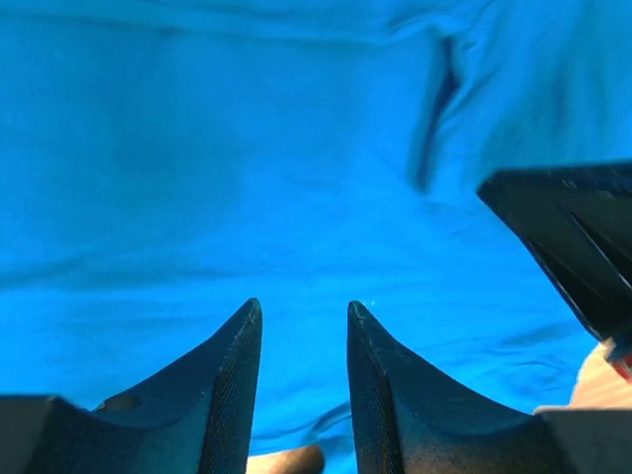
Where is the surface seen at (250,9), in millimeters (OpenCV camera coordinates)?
(-22, -76, 161)

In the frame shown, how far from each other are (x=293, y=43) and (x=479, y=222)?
0.13m

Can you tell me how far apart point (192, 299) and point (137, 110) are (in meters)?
0.08

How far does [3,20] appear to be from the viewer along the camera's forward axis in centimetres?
13.7

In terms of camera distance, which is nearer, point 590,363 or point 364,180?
point 364,180

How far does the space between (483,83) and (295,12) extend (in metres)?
0.09

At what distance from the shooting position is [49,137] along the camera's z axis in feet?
0.51

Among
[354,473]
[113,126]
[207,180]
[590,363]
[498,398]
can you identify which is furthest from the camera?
[590,363]

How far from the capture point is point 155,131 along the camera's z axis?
167 millimetres

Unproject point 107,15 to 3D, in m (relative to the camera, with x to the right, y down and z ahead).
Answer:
(-0.064, -0.068, 0.146)

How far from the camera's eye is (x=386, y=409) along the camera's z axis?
0.250 ft

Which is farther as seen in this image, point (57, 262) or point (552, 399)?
point (552, 399)

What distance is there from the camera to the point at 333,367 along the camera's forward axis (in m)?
0.25

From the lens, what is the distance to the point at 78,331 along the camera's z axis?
0.19 meters

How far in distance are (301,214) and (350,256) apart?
0.04 m

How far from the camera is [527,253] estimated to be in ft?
0.90

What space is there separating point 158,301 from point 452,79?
0.506ft

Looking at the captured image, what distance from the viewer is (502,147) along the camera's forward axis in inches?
9.11

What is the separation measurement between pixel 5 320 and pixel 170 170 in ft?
0.27

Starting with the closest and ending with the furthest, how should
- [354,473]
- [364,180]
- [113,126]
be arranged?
[113,126], [364,180], [354,473]

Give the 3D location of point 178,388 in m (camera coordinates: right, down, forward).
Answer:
(-0.024, 0.026, 0.081)

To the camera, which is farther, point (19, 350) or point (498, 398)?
point (498, 398)

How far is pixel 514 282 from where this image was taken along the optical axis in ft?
0.92
